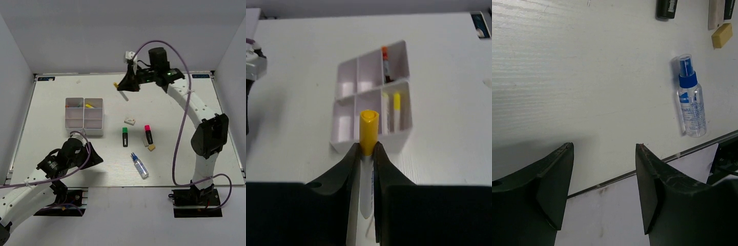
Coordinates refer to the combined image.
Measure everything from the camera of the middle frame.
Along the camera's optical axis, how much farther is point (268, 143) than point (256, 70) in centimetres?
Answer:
~16.5 cm
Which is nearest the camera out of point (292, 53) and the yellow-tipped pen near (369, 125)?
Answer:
The yellow-tipped pen near (369, 125)
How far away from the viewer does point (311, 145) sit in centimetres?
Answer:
~45.0 cm
